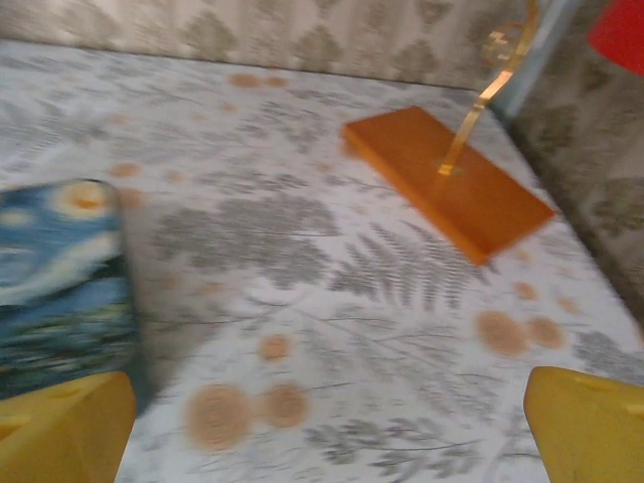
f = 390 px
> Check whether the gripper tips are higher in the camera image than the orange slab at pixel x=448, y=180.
no
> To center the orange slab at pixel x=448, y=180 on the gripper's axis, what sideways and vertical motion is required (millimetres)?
right by 127 millimetres, then down by 41 millimetres
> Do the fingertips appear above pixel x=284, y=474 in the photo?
yes
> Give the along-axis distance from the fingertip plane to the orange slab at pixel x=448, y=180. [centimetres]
31.7 centimetres
